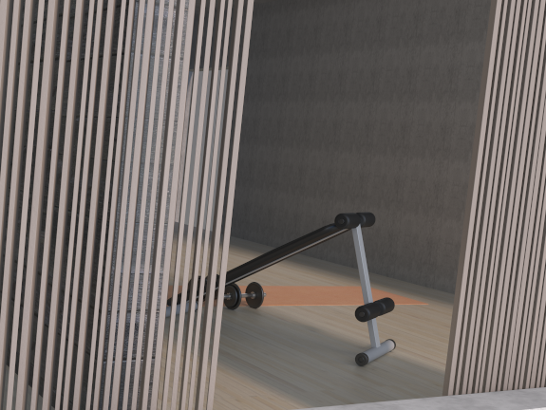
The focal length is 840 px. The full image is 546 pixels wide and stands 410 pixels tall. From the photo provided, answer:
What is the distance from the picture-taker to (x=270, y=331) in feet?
15.9

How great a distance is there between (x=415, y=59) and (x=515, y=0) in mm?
4962

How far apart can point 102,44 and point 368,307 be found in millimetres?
2079

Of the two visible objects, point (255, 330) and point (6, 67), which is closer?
point (6, 67)

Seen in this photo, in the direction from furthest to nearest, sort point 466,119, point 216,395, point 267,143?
point 267,143, point 466,119, point 216,395

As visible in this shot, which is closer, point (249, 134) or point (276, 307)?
point (276, 307)

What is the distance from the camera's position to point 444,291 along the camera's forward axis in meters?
7.29

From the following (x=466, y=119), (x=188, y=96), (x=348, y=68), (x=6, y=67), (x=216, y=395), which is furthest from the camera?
(x=188, y=96)

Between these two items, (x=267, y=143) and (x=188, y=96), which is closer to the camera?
(x=267, y=143)

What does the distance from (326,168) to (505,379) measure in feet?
19.0

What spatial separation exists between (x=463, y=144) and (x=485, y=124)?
176 inches

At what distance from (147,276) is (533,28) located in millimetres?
1609

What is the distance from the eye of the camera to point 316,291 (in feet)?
21.3

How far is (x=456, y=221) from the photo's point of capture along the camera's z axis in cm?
723

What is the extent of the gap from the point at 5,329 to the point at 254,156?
790 cm

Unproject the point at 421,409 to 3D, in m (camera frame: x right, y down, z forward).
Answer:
(0.46, 0.64, 2.64)

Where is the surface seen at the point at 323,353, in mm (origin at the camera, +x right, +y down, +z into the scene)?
(262, 780, 4428)

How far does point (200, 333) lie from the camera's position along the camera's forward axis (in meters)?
4.57

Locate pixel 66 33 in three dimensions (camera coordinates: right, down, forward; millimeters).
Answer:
(-498, -414, 2014)

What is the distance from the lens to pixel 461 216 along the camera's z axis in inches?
283

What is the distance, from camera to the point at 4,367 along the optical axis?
2.03 meters

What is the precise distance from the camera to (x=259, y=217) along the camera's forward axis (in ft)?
31.8

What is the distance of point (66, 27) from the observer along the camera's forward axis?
78.8 inches
